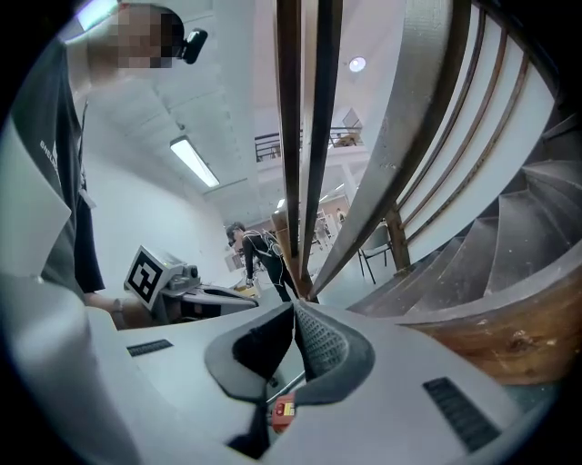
Which one's nearer, the surface at 214,276 or the surface at 347,179? -> The surface at 214,276
Which one's nearer, the surface at 365,154 or the surface at 382,281? -> The surface at 382,281
Which one's nearer, the surface at 347,167 or the surface at 402,152? -> The surface at 402,152
What is the depth value of the surface at 210,173? Write numbers in words. -> One hundred seventy-one centimetres
how far apart the surface at 214,276 and the surface at 365,154
Write numbers in words. -> Five hundred five centimetres
Judging from the image, how far is the surface at 347,167 from the surface at 210,173? Write numbers in words. -> Three hundred fifty-three centimetres
